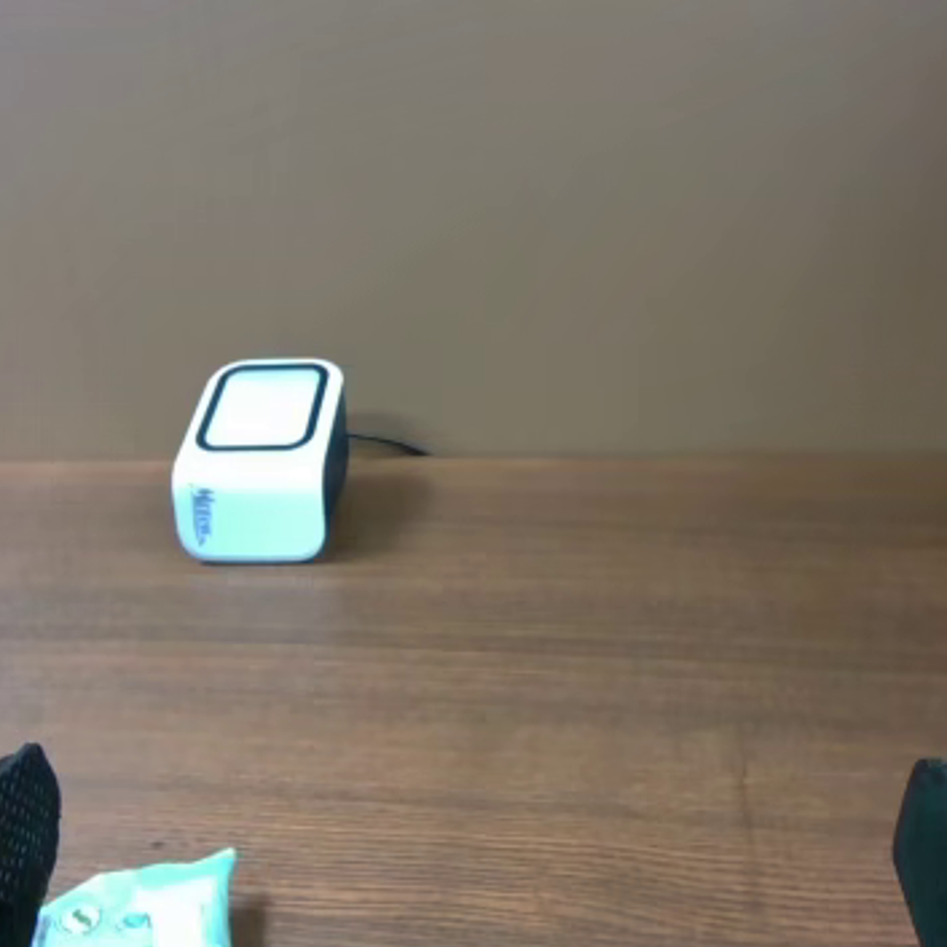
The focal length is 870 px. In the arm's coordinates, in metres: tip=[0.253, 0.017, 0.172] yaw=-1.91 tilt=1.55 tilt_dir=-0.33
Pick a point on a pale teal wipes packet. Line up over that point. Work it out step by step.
Pale teal wipes packet: at (143, 916)
Spot straight below the gripper: below the picture
Offset right in the picture ≈ -0.112 m
Offset up in the picture ≈ 0.113 m
Picture right, in the arm's axes = (cos(yaw), sin(yaw)) = (cos(-1.91), sin(-1.91)) = (-0.333, -0.943)
Picture up, in the arm's axes = (-sin(yaw), cos(yaw)) = (0.943, -0.333)
Move = offset right · picture right + offset up · picture up = -0.112 · (-0.333, -0.943) + 0.113 · (0.943, -0.333) = (0.144, 0.068) m
New position = tip + move = (0.253, 0.017) + (0.144, 0.068) = (0.397, 0.085) m
Length of the move = √(0.144² + 0.068²) = 0.159 m
Lined up before the move (within 0.02 m)? 0.159 ≥ 0.02, so no
